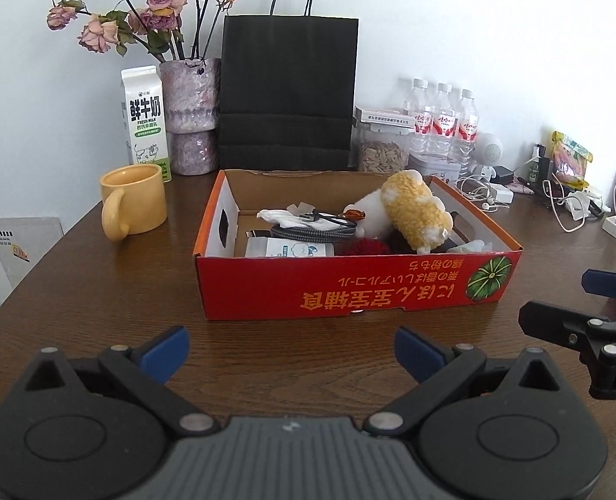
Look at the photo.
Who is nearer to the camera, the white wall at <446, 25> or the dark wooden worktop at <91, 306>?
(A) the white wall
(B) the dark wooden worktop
B
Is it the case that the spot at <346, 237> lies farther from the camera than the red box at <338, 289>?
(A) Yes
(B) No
A
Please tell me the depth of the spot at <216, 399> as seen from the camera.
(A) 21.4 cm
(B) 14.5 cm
A
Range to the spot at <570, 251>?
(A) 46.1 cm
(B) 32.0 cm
A
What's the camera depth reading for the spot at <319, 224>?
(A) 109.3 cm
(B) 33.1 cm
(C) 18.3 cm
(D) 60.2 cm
B
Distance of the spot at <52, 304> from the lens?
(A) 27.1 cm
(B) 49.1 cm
A
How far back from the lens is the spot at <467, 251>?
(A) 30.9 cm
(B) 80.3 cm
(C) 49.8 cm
A
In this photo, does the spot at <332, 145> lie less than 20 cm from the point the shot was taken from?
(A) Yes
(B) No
B
